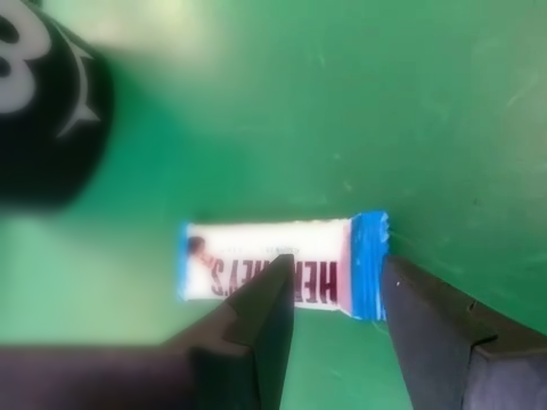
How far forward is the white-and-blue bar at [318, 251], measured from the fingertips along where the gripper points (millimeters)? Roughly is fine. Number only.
12
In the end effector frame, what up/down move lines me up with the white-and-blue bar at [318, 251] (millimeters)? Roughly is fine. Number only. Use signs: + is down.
-1
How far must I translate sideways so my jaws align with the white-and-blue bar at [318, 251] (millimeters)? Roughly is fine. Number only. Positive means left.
+7
